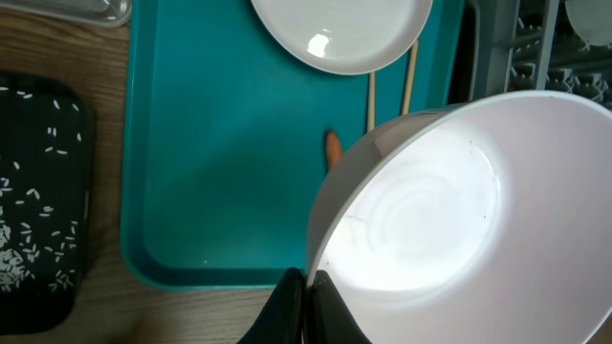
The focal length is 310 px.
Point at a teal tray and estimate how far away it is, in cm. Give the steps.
Location: (232, 109)
Edge pixels: (124, 141), (322, 149)
Size in the image = sqrt((322 - 124)^2 + (149 - 141)^2) = 198 px
True size: about 17.3 cm
Distance = focal length * true size / size in the image = 310 * 17.3 / 198 = 27.1 cm
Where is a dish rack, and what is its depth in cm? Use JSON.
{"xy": [532, 56], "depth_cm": 26.7}
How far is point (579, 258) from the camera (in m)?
0.11
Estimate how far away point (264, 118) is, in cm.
29.0
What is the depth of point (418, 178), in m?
0.12
